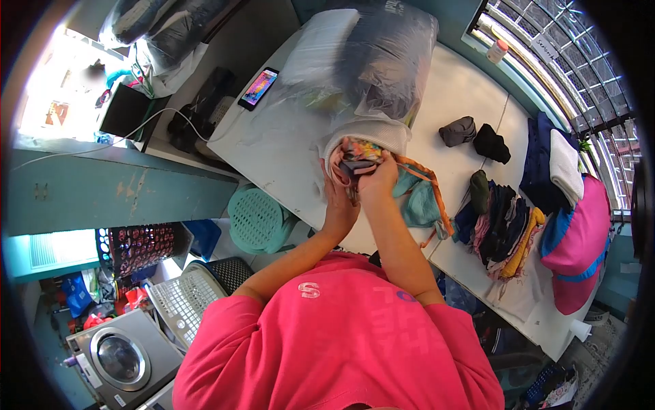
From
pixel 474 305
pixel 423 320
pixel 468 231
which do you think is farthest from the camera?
pixel 474 305

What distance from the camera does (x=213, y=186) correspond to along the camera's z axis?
126.0 cm

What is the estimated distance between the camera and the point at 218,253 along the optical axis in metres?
1.501

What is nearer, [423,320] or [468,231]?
[423,320]

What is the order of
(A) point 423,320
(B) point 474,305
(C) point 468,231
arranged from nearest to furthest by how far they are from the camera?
1. (A) point 423,320
2. (C) point 468,231
3. (B) point 474,305

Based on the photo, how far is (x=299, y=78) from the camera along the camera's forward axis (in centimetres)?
37.3

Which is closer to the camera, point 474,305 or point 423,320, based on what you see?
point 423,320

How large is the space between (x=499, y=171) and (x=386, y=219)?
48.2cm

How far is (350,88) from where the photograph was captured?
1.035 ft

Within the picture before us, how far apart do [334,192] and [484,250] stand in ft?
1.424

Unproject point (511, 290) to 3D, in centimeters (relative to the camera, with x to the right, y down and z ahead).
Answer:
(62.9, 27.2, 47.3)

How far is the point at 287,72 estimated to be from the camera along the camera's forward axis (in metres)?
0.397

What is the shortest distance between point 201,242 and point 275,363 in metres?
1.691

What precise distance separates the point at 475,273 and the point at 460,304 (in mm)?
458

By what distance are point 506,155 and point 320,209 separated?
1.925ft

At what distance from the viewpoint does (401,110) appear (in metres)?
0.375

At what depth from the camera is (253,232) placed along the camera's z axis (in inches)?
35.42

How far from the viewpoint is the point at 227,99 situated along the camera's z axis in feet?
2.854

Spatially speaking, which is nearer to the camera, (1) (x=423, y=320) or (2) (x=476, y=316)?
(1) (x=423, y=320)

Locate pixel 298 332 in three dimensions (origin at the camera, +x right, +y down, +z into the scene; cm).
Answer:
(-3.2, 13.0, 19.7)

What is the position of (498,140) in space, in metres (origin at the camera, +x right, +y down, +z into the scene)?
(0.504, -0.209, 0.440)

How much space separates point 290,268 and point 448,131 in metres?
0.516

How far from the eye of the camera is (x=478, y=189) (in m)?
0.459
